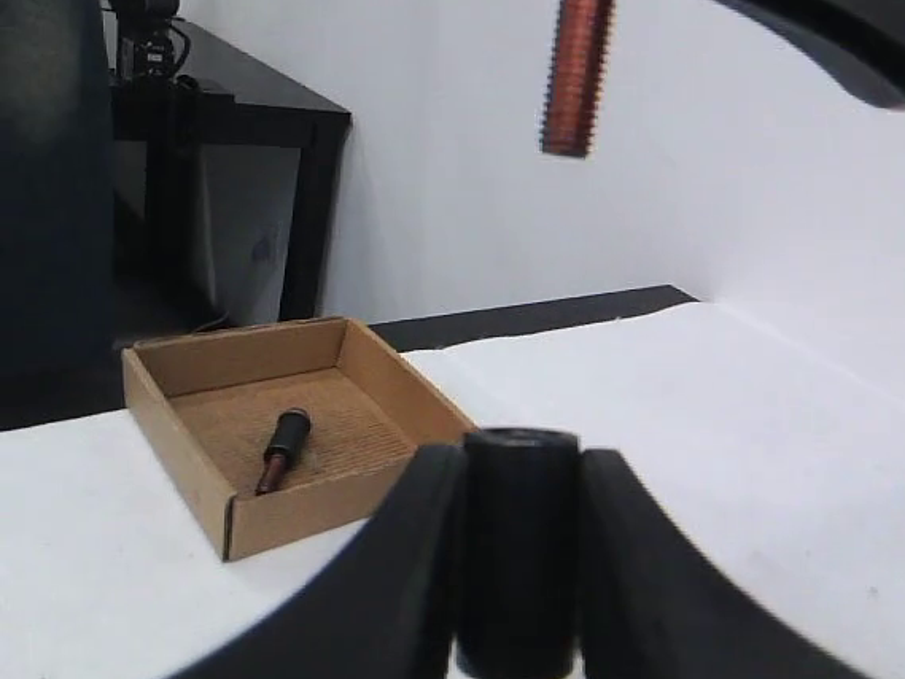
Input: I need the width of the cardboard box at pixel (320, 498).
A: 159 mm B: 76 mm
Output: A
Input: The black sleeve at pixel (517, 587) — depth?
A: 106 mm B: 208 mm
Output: A
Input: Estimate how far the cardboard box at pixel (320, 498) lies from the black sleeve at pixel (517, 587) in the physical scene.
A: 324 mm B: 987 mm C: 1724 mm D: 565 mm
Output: A
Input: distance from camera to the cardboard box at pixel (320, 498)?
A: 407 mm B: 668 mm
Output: A
